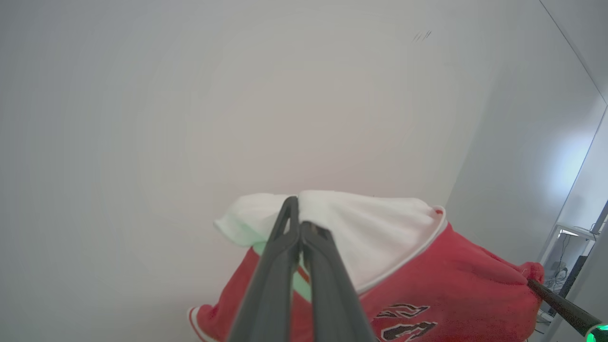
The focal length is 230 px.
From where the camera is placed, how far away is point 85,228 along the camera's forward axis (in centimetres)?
23.0

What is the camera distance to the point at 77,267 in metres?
0.232
